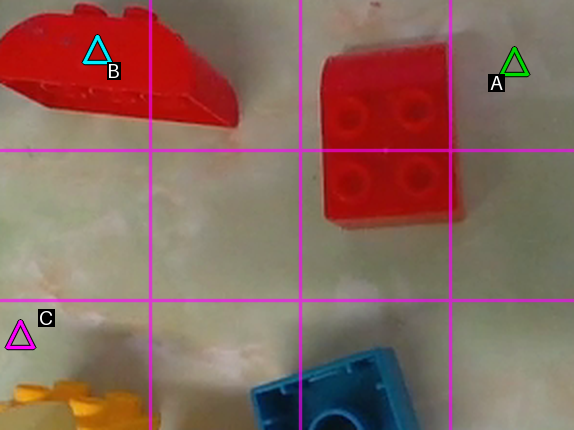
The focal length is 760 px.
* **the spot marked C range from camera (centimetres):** 23
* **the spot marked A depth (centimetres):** 19
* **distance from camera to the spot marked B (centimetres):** 19
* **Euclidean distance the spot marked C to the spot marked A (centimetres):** 16
